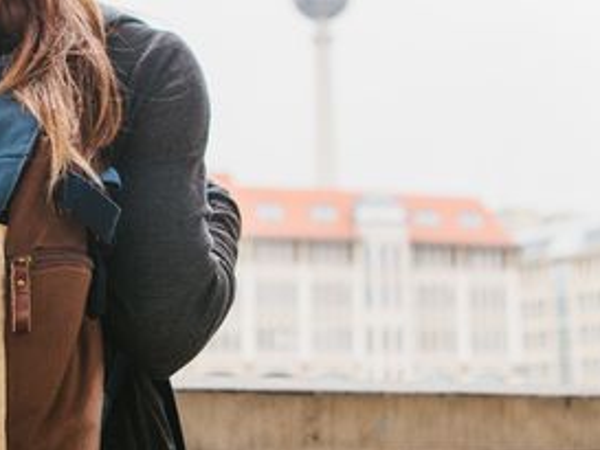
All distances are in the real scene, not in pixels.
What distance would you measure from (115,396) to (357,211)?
144 cm

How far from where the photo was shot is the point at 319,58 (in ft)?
8.97

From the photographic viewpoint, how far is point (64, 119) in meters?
1.17

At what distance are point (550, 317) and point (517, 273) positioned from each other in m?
0.12

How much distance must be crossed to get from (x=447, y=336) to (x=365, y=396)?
85 centimetres

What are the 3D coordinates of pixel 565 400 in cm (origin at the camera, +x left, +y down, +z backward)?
(-42, 28, -217)

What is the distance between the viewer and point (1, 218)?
43.9 inches

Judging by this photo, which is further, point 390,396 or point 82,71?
point 390,396

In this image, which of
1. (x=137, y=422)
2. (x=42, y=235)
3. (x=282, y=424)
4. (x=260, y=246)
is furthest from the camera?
(x=260, y=246)

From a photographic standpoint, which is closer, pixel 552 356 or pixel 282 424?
pixel 282 424

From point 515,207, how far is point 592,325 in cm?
32

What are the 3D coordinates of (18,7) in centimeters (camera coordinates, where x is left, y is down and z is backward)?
(27, -21, -124)

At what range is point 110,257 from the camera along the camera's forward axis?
1245mm

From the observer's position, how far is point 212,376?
86.9 inches

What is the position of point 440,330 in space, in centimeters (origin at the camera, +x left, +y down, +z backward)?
(-29, 22, -278)

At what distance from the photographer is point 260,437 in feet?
6.11

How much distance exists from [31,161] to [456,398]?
107cm

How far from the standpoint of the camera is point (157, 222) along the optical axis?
123cm

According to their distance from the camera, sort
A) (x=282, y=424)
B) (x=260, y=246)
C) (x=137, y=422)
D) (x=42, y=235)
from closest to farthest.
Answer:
(x=42, y=235) < (x=137, y=422) < (x=282, y=424) < (x=260, y=246)

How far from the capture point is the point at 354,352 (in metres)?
2.70

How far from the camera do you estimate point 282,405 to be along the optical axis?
6.15 feet

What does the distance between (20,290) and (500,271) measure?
1.89 m
